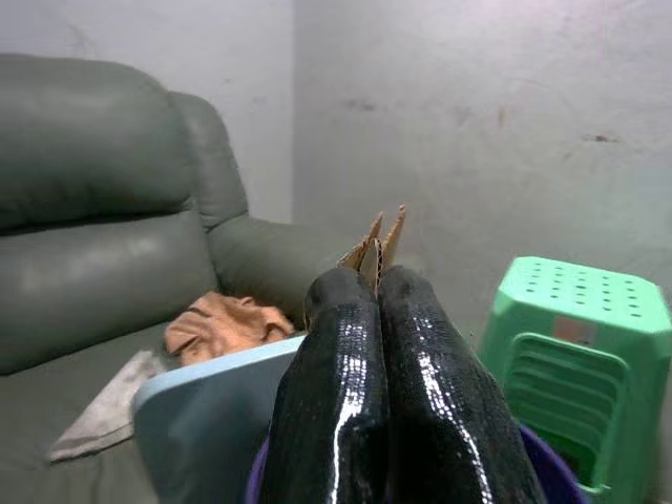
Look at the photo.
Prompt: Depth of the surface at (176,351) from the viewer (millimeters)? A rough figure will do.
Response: ~795 millimetres

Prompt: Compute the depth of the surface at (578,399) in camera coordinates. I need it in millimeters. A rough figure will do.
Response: ~709 millimetres

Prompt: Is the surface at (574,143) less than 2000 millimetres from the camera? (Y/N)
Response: Y

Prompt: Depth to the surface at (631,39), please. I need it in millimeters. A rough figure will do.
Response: ~816 millimetres

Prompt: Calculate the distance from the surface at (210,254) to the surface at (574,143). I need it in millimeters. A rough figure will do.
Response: ~865 millimetres

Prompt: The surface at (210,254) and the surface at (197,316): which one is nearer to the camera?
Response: the surface at (197,316)

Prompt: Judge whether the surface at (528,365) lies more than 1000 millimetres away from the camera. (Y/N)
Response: N

